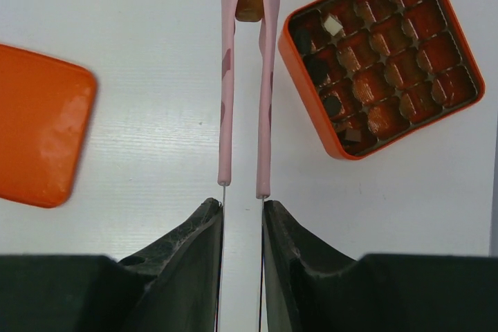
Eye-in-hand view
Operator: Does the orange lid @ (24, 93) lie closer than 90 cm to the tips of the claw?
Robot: yes
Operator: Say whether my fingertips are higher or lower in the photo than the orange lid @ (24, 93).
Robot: lower
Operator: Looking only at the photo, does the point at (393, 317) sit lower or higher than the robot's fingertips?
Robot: lower
